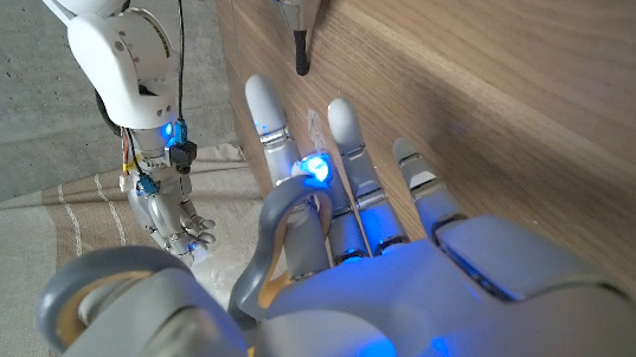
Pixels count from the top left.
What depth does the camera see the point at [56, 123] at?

79.3 cm

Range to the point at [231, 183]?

96.2 cm

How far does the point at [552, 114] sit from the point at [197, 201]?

92.4 cm

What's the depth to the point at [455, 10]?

16.9 cm

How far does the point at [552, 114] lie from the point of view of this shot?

13.6 cm

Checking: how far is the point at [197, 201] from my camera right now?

88.6 cm

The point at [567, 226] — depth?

14.0 cm

